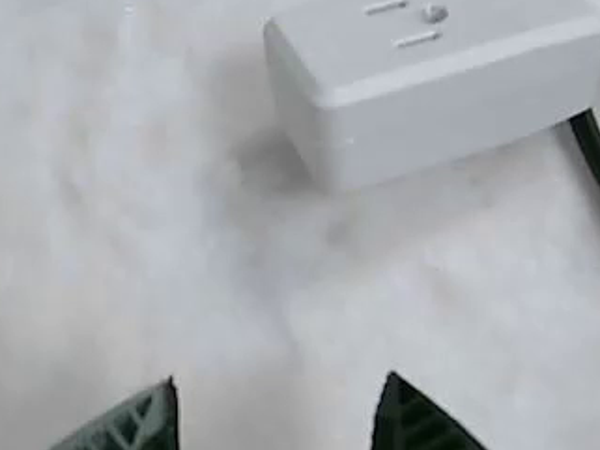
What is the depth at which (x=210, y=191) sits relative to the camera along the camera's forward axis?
14.4 cm

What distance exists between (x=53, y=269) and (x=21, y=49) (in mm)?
42

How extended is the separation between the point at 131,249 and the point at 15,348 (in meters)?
0.027

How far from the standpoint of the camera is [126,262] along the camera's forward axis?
0.144 metres

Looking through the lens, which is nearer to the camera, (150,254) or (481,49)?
(481,49)

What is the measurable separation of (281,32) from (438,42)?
0.073 ft

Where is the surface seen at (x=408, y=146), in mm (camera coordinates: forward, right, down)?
(124, 15, -11)

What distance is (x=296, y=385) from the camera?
0.136m

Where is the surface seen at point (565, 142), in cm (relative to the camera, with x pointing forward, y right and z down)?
(14.0, 4.1, -1.3)

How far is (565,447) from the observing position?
0.131m

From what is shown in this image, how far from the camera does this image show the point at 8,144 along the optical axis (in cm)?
15.1

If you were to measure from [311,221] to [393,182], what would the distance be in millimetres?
15

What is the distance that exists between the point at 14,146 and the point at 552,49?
0.091 metres

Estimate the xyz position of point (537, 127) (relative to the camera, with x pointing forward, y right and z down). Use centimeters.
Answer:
(13.2, 3.5, -1.4)

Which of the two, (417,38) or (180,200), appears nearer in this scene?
(417,38)

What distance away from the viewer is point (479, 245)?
0.454 ft

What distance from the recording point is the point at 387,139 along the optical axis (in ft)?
0.399

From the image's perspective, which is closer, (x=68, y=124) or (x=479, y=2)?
(x=479, y=2)

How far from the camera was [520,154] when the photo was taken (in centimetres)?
14.0

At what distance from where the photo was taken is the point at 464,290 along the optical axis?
13.7 cm

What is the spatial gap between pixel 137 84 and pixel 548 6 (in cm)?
6.8
